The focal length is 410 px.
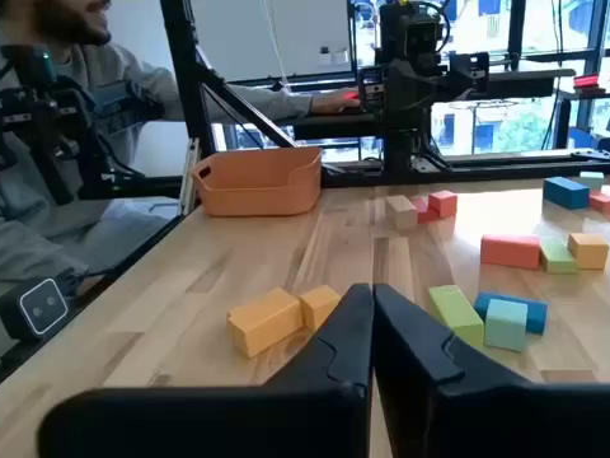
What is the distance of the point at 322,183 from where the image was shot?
0.76m

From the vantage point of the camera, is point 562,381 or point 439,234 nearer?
point 562,381

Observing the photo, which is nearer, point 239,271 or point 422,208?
point 239,271

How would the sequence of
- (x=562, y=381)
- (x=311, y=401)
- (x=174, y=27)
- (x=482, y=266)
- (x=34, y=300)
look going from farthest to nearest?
(x=174, y=27) → (x=482, y=266) → (x=34, y=300) → (x=562, y=381) → (x=311, y=401)

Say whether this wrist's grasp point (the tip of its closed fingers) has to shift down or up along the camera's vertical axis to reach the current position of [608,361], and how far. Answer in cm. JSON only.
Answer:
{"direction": "down", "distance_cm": 8.4}

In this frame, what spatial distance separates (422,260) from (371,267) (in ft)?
0.20

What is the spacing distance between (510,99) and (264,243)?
2.580 ft

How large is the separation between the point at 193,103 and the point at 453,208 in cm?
46.9

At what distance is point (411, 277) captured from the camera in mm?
445

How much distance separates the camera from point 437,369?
61 mm

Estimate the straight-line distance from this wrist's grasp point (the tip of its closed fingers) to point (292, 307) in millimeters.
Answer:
270

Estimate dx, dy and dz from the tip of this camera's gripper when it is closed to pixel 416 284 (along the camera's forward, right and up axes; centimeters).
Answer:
(32.5, 10.0, -4.0)

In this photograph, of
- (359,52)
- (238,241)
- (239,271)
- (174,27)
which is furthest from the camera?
(359,52)

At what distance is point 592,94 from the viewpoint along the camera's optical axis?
1.97 meters

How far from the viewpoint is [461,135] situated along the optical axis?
3.30 m

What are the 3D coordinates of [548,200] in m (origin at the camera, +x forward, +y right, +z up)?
(0.598, 0.368, 0.043)

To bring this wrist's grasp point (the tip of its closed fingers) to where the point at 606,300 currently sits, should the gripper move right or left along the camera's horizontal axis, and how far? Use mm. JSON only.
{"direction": "right", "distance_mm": 265}

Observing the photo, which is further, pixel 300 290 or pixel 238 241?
pixel 238 241

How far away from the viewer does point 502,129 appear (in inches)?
126.99

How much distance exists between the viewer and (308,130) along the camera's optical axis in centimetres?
112.4

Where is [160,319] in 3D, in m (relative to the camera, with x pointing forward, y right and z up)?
(0.427, -0.144, -0.092)

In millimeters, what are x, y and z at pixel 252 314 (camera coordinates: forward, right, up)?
(368, -46, -75)

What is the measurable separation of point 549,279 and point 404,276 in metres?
0.15

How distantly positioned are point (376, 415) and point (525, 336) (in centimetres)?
15.2

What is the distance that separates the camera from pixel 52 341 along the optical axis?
1.359 feet

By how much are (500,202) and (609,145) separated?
7.323 ft

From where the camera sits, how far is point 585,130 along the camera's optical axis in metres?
2.51
